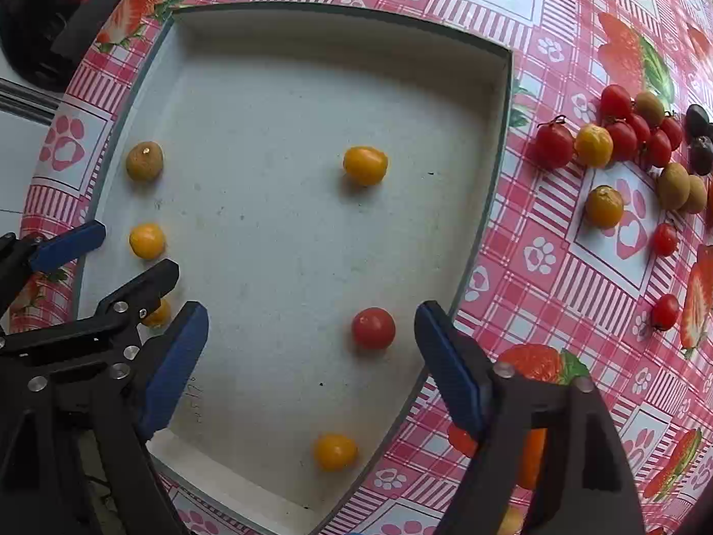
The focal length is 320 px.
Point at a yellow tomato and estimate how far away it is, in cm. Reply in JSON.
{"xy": [364, 163], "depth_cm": 14.0}
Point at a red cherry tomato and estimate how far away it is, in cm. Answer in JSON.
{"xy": [373, 325], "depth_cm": 13.7}
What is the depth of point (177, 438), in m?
0.17
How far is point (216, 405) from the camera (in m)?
0.17
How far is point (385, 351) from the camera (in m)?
0.14
